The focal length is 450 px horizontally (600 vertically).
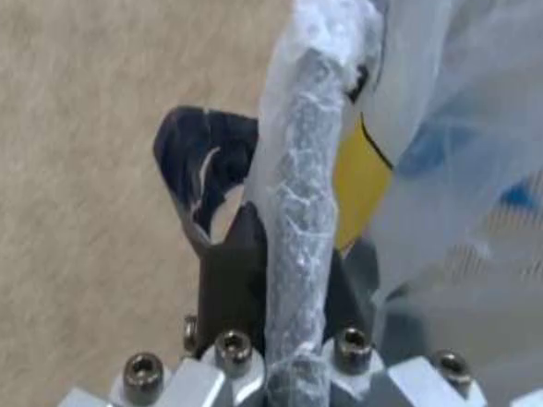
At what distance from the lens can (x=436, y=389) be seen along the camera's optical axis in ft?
0.28

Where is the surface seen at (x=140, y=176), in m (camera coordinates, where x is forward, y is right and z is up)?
(0.450, -0.133, 0.020)

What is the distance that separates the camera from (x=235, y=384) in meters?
0.10

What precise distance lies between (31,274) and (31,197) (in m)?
0.06

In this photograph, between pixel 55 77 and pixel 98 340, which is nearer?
pixel 98 340

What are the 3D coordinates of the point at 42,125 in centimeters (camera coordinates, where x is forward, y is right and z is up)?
(45.0, -23.7, 6.1)

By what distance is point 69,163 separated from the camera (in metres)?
0.44

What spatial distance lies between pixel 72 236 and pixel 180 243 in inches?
4.12

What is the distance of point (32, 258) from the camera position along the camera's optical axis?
0.40 m

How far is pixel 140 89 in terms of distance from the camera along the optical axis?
48.8cm

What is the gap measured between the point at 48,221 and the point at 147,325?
0.409 feet

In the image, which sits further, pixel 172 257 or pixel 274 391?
pixel 172 257

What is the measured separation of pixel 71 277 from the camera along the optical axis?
15.95 inches

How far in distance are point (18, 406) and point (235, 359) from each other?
355 mm

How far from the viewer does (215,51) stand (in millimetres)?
528

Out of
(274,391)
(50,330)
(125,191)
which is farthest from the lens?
(125,191)

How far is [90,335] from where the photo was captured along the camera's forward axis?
0.39m
